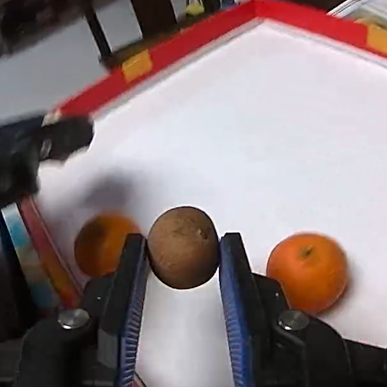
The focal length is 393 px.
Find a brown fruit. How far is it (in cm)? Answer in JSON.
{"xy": [182, 247], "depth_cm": 10.7}
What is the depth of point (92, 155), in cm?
26.7
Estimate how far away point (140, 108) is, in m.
0.293
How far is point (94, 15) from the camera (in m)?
1.070
